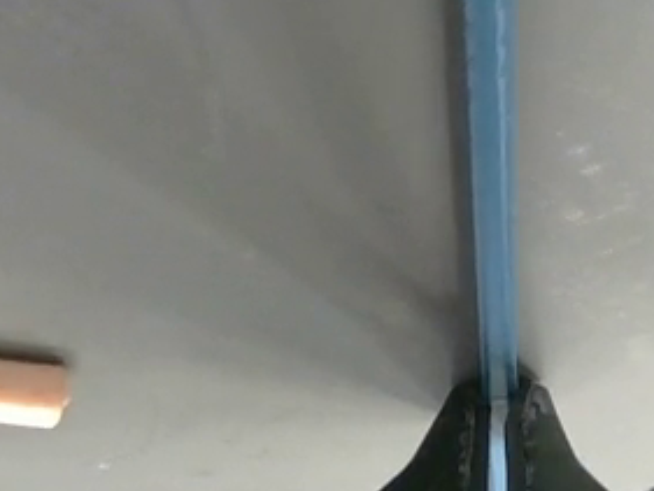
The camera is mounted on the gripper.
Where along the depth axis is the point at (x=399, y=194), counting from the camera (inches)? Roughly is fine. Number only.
4
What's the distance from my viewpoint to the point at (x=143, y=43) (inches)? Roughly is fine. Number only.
4
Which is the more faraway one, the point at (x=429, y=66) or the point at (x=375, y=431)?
point at (x=375, y=431)
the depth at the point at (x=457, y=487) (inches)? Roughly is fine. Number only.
4
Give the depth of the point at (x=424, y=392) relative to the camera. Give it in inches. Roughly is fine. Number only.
6
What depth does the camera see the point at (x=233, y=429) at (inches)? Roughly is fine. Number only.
6
